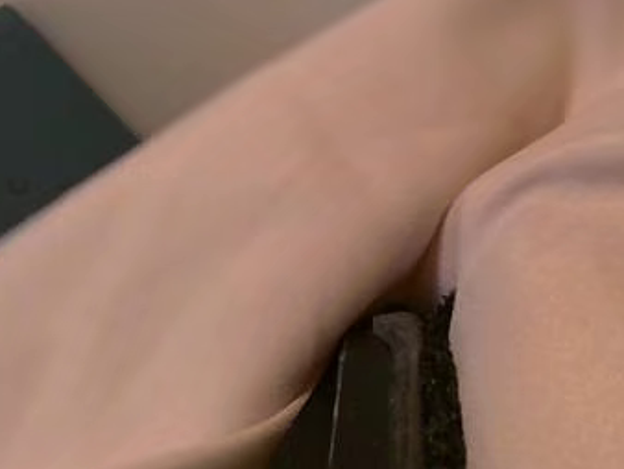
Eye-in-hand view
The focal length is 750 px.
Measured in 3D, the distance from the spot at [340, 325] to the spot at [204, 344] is 1.6cm.
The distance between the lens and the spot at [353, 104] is 11.3cm.
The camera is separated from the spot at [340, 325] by 8.7cm.
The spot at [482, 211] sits 8.4cm from the camera.
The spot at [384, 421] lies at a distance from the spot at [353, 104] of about 5.6cm.
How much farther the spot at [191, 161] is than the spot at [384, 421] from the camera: 4.4cm.
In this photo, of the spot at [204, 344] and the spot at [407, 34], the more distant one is the spot at [407, 34].
